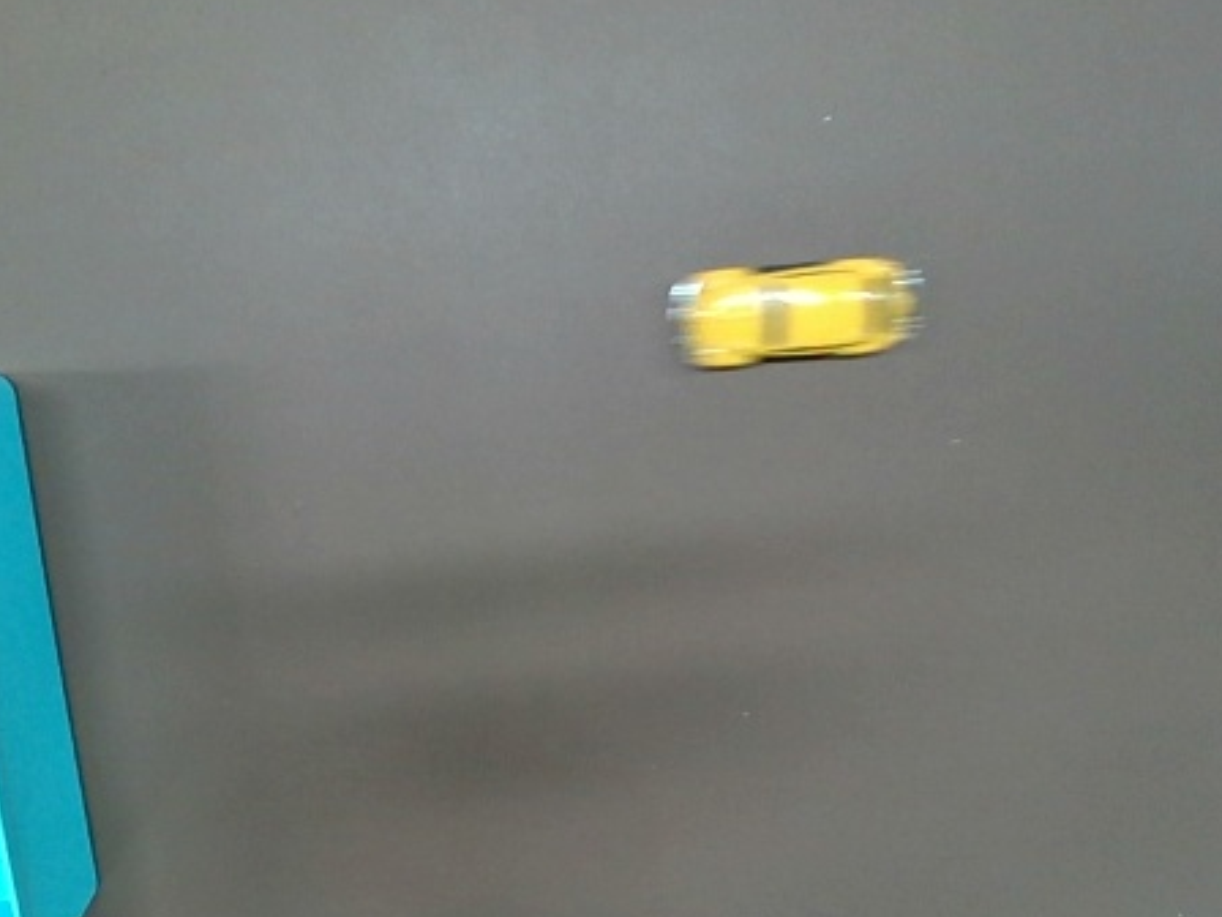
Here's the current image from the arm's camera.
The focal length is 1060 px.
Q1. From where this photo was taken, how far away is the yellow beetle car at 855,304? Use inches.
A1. Looks like 20.6 in.

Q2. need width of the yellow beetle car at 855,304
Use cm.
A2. Around 4.4 cm across.

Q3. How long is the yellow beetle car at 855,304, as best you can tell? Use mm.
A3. around 123 mm

